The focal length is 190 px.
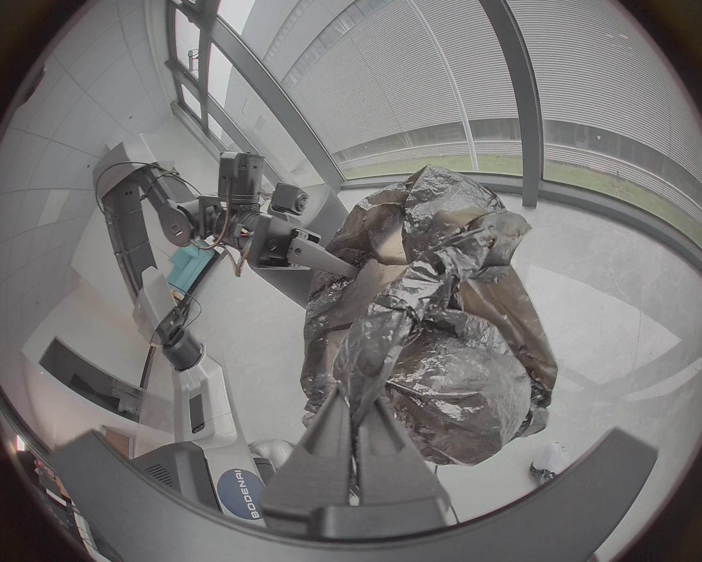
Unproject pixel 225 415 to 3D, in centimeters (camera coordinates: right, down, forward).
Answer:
(-23.7, 25.3, 27.4)

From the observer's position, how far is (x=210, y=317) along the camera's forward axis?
6.673 ft

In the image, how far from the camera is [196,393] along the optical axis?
1.023 ft

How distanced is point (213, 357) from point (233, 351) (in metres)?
1.049

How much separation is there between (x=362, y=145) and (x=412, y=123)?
0.417 meters

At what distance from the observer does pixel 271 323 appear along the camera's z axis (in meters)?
1.127

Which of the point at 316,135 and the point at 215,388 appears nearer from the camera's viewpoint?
the point at 215,388

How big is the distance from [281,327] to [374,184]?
113.9 cm

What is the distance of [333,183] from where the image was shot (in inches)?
59.61

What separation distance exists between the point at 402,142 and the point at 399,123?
11.2cm

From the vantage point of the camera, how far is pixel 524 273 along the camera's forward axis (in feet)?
1.510

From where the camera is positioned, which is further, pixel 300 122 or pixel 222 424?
pixel 300 122

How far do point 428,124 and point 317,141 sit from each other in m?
0.914

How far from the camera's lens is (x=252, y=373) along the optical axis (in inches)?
38.18

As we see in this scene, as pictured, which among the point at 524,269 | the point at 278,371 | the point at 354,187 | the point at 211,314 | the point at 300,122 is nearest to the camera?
the point at 524,269

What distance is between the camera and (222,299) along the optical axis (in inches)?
80.23

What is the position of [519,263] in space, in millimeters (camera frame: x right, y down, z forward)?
(545, -60, 484)

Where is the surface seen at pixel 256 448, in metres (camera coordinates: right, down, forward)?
(-0.251, 0.443, 0.372)

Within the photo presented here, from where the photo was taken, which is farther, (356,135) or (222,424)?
(356,135)

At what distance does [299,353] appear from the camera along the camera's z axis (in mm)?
843

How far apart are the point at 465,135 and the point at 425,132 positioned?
203 millimetres

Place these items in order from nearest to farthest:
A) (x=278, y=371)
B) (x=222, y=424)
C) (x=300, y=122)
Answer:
1. (x=222, y=424)
2. (x=278, y=371)
3. (x=300, y=122)

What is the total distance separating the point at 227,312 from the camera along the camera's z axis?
1.730m
